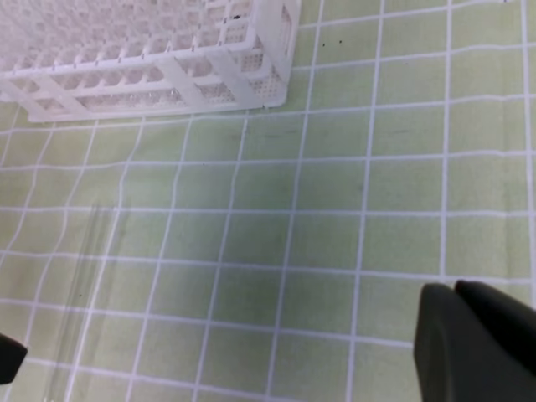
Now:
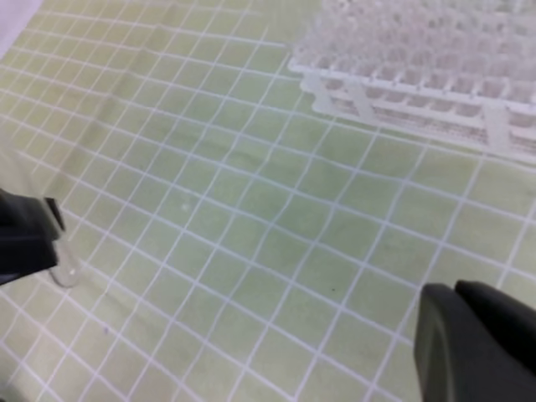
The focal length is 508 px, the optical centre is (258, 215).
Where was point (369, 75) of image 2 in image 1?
[52, 64]
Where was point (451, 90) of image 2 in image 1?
[126, 56]
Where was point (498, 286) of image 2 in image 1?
[225, 231]
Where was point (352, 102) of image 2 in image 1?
[53, 99]
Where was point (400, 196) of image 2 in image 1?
[127, 178]
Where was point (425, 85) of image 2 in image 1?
[102, 58]
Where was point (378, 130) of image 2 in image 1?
[97, 122]
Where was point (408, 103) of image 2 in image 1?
[104, 84]
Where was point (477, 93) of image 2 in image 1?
[148, 52]
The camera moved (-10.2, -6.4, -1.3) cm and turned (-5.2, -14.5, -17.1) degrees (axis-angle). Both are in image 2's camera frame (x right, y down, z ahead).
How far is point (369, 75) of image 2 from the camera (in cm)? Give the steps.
Match in image 1: (52, 64)
Lens distortion: small
Corrected for the turn = (52, 64) rotated by (5.2, 14.5, 17.1) degrees = (242, -12)
Disparity in x = 242 - 369 = -127 px
Pixels from centre = 242 - 258 = -16 px
Depth = (focal length × move right - pixels from centre × move ahead) / disparity = (508 × (-10.2) - (-16) × (-1.3)) / (-127) = (-5181.6 - 20.8) / (-127) = -5202.4 / (-127) = 41.0 cm
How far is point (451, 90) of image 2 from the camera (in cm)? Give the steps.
Match in image 1: (126, 56)
Lens distortion: small
Corrected for the turn = (126, 56) rotated by (5.2, 14.5, 17.1) degrees = (313, -5)
Disparity in x = 313 - 451 = -138 px
Pixels from centre = 313 - 258 = 55 px
Depth = (focal length × move right - pixels from centre × move ahead) / disparity = (508 × (-10.2) - 55 × (-1.3)) / (-138) = (-5181.6 - (-71.5)) / (-138) = -5110.1 / (-138) = 37.0 cm
